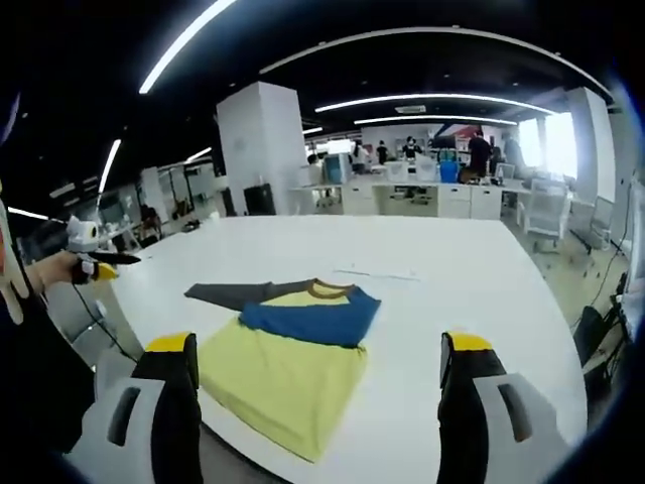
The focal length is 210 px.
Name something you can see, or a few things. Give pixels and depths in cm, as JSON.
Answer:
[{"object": "garment", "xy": [287, 348], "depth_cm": 40.4}]

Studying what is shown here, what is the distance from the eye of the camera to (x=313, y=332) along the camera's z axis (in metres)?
0.441

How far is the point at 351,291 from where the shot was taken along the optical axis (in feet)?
1.830

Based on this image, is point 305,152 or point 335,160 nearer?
point 335,160

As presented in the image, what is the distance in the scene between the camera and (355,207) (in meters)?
2.607

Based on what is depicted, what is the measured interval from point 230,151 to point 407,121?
5.238 m

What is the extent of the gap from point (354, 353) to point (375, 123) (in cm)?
698.3

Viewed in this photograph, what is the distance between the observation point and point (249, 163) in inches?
121.26

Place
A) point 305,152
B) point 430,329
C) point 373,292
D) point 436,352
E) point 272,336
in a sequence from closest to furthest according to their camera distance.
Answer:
point 436,352 → point 430,329 → point 272,336 → point 373,292 → point 305,152

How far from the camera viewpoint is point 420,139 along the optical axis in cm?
540.0

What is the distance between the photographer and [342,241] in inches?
35.67

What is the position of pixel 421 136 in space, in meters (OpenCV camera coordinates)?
(3.147, -3.216, 5.349)

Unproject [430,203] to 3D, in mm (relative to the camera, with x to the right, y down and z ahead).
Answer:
(2344, -820, 3947)

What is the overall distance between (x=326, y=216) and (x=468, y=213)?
1741 mm

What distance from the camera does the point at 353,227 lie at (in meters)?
1.042

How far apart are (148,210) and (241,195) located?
3473 mm

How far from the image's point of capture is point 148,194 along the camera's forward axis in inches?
186.64

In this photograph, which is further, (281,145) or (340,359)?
(281,145)
